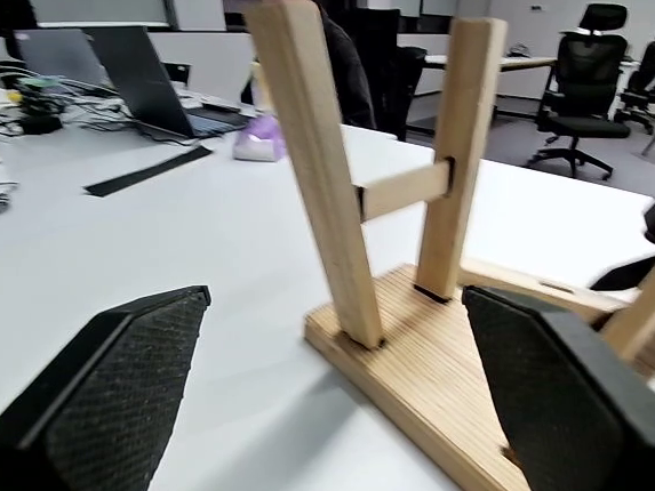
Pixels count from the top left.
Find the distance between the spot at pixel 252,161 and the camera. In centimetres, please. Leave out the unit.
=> 72.7
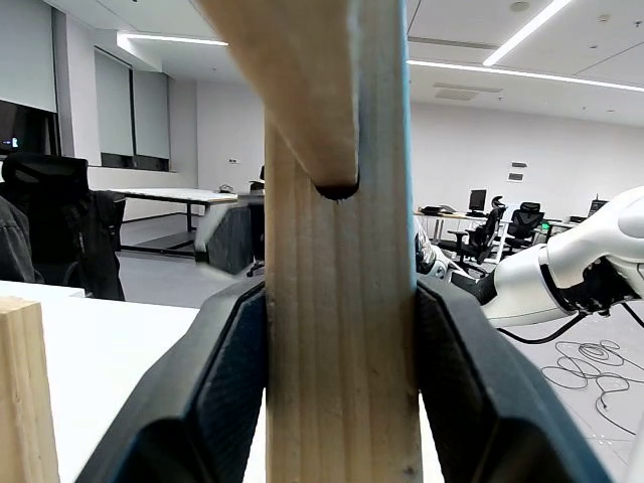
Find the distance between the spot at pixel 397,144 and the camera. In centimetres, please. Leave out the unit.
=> 8.2
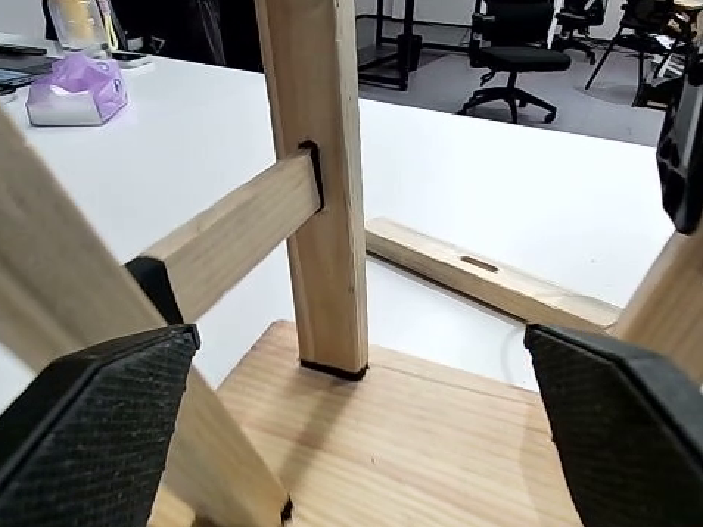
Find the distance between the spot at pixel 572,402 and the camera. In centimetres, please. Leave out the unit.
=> 7.7
